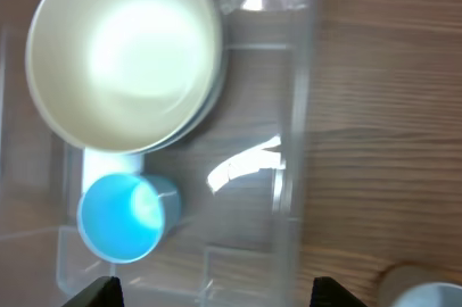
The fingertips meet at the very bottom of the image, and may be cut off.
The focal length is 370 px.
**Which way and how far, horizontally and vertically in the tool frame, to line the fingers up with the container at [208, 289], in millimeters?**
Left 2 mm, down 211 mm

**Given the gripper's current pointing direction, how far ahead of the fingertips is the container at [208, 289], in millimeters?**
Around 227 mm

